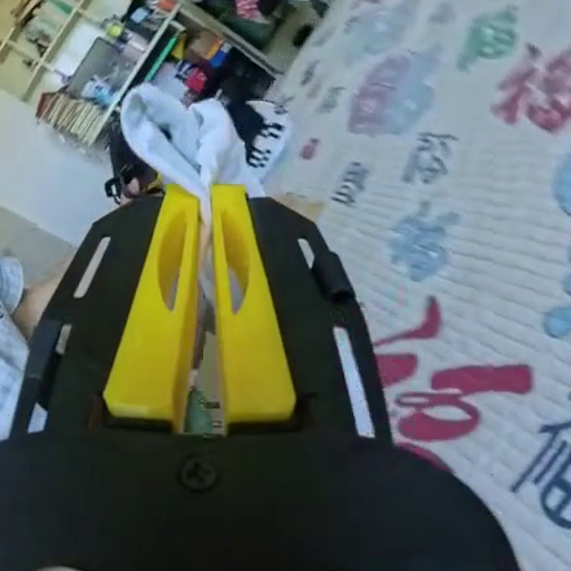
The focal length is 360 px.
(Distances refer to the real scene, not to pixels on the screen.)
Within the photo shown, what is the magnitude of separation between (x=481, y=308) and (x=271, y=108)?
570 millimetres

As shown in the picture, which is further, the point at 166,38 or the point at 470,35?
the point at 166,38

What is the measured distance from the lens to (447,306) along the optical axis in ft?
1.04

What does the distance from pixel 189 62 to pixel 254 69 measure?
1.709 ft

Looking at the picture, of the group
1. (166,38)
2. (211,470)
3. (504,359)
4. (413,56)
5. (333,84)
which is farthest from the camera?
(166,38)

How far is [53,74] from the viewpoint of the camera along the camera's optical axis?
6.332 feet

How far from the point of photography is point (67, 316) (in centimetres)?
7.0

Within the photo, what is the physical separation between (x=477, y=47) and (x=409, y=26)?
0.19 m

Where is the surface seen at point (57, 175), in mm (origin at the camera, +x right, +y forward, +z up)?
(-1741, 2314, 783)

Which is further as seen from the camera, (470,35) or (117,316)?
(470,35)

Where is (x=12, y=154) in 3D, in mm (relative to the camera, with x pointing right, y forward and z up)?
(-2077, 2109, 910)

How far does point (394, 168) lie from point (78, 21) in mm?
2721

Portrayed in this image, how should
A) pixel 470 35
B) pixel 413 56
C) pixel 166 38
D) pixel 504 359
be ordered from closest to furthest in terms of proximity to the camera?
1. pixel 504 359
2. pixel 470 35
3. pixel 413 56
4. pixel 166 38

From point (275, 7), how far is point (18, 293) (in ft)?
4.85

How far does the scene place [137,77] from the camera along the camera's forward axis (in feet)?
6.30

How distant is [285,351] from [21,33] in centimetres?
301.7

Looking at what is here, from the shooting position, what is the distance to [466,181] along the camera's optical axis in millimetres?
343

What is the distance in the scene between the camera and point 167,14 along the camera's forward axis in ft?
5.78

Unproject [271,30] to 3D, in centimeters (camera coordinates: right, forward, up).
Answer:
(-3.0, 208.6, 172.5)

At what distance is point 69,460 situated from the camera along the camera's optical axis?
48mm

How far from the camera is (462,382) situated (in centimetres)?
28.2

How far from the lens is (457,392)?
11.10 inches

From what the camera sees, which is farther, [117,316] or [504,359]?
[504,359]
